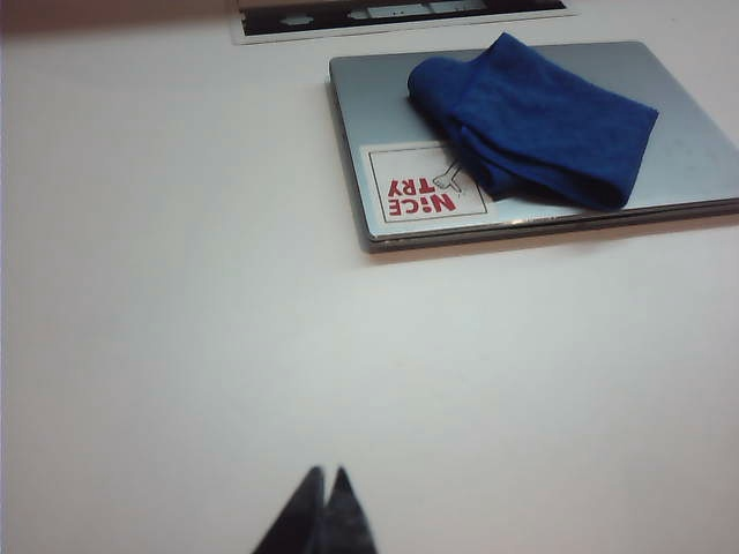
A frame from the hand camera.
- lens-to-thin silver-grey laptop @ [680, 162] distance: 17.0 in.
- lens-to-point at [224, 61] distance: 20.8 in.
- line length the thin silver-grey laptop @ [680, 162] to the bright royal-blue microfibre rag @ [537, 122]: 4.8 in.
